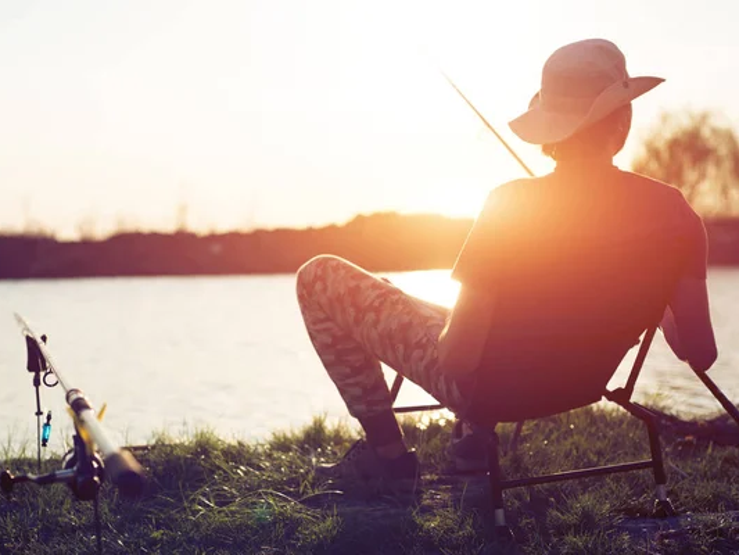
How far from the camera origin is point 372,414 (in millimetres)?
2881

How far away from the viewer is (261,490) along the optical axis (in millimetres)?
2948

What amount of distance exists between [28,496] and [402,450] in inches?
51.5

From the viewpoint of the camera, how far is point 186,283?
32390 millimetres

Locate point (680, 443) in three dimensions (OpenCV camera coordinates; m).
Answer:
(1.36, 0.73, 3.85)

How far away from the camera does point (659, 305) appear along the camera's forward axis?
238 cm

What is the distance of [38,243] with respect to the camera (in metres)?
24.8

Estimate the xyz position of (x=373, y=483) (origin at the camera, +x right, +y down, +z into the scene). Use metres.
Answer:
(0.01, 0.70, 3.00)

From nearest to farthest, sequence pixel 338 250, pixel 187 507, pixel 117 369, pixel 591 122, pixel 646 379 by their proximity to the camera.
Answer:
1. pixel 591 122
2. pixel 187 507
3. pixel 646 379
4. pixel 117 369
5. pixel 338 250

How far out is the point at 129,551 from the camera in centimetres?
255

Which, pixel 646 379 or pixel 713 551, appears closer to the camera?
pixel 713 551

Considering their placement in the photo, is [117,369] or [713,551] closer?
[713,551]

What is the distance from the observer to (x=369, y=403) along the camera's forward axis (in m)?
2.85

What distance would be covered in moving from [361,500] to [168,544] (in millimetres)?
659

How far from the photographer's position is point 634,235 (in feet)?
7.27

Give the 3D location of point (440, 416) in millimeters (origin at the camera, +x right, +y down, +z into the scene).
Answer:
(323, 637, 4016)

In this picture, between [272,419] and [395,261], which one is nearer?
[272,419]

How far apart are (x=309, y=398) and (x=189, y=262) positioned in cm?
2077

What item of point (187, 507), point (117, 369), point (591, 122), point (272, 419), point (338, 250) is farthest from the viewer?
point (338, 250)

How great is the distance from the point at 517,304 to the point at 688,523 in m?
0.94

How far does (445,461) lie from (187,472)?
974 millimetres

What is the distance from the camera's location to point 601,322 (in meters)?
2.31

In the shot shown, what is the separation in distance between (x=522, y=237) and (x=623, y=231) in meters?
0.27
